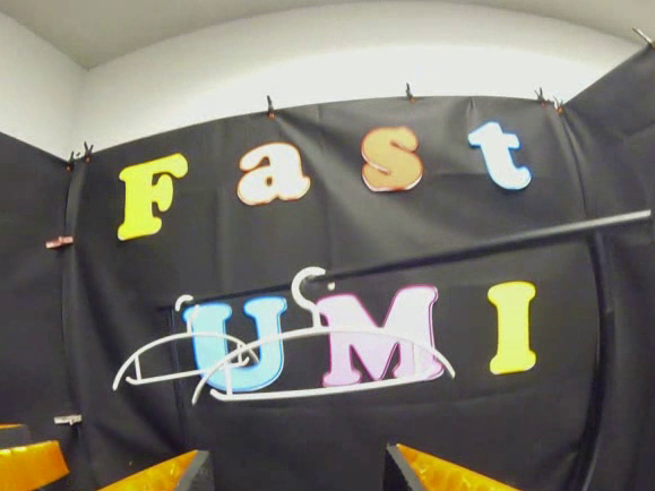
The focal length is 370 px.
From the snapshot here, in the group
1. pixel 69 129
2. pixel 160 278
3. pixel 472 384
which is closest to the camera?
pixel 472 384

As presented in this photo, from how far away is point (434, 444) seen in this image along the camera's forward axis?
88.1 centimetres

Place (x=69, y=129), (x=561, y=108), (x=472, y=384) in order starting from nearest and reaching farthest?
(x=472, y=384) < (x=561, y=108) < (x=69, y=129)

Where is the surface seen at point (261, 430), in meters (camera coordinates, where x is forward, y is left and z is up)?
(0.925, 0.186, -0.618)

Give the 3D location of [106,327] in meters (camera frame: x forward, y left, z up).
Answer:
(1.013, 0.735, -0.294)

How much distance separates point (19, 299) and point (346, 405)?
112.4cm

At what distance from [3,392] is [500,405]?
1.535 meters

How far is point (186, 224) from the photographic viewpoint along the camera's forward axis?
111.2 centimetres

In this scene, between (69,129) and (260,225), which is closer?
(260,225)

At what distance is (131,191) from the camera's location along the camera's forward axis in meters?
1.147

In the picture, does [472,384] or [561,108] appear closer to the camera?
[472,384]

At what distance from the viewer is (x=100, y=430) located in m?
0.898

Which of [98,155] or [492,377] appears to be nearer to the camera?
[492,377]

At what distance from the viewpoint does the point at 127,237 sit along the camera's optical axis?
110.0 centimetres

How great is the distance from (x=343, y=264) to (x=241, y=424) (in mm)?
636

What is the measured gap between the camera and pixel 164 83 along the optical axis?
170.8 cm

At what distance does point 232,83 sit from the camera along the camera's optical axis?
65.21 inches

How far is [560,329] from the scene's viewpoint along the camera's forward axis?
942 millimetres

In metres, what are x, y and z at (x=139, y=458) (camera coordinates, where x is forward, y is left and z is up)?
(0.898, 0.631, -0.811)

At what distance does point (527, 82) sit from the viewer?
1546mm

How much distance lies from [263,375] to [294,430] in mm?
214

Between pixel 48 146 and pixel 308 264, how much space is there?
5.537 ft

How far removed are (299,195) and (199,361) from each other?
66.5 centimetres
